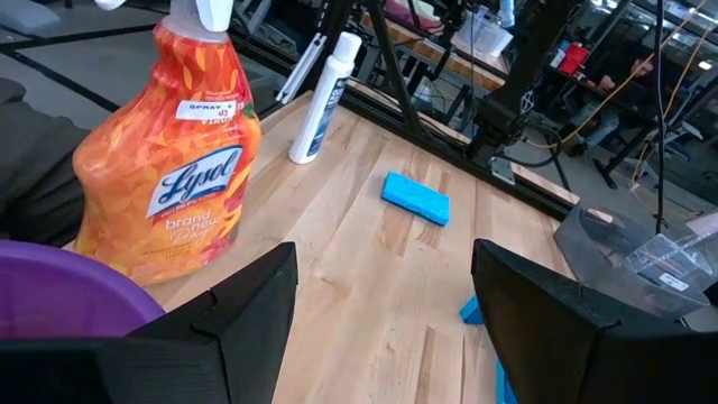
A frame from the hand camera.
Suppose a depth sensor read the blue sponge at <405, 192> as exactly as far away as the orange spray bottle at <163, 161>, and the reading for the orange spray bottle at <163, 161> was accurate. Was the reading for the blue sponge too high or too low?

Too low

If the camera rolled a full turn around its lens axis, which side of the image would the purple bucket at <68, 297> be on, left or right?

Left

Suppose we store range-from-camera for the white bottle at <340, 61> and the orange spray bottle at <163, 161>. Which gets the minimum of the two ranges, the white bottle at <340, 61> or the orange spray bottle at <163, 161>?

The orange spray bottle

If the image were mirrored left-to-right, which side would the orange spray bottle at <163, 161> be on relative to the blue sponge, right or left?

Right

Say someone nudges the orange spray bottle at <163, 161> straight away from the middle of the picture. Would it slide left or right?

Left

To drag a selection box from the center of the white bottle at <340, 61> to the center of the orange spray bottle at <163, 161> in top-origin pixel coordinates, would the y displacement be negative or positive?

Positive

